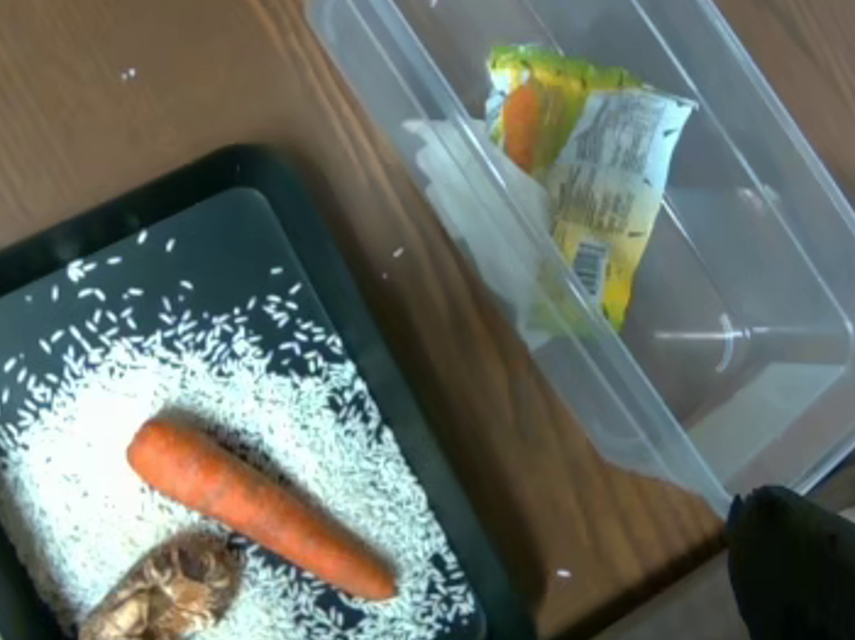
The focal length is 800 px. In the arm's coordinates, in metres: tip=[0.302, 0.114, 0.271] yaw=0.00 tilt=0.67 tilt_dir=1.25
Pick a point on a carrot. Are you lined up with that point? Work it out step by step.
Carrot: at (181, 460)
Where the gripper would land if it went straight down: (204, 426)
Gap right in the image ≈ -0.010 m
Gap up in the image ≈ -0.012 m
Image right, in the arm's axes = (cos(yaw), sin(yaw)) = (cos(0.00), sin(0.00)) = (1.000, 0.000)
Image up, in the arm's axes = (-sin(yaw), cos(yaw)) = (0.000, 1.000)
Move = gap right × image right + gap up × image up = -0.010 × (1.000, 0.000) + (-0.012) × (0.000, 1.000) = (-0.010, -0.012) m
New position = tip + move = (0.302, 0.114) + (-0.010, -0.012) = (0.292, 0.102) m
Length of the move = √((-0.010)² + (-0.012)²) = 0.016 m
Lined up (within 0.02 m)? 0.016 < 0.02, so yes
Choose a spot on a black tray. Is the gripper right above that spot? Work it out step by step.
Black tray: at (257, 213)
Where the gripper would land if it went straight down: (204, 426)
Gap right in the image ≈ 0.021 m
Gap up in the image ≈ 0.101 m
Image right, in the arm's axes = (cos(yaw), sin(yaw)) = (cos(0.00), sin(0.00)) = (1.000, 0.000)
Image up, in the arm's axes = (-sin(yaw), cos(yaw)) = (0.000, 1.000)
Move = gap right × image right + gap up × image up = 0.021 × (1.000, 0.000) + 0.101 × (0.000, 1.000) = (0.021, 0.101) m
New position = tip + move = (0.302, 0.114) + (0.021, 0.101) = (0.323, 0.215) m
Length of the move = √(0.021² + 0.101²) = 0.103 m
Lined up (within 0.02 m)? 0.103 ≥ 0.02, so no
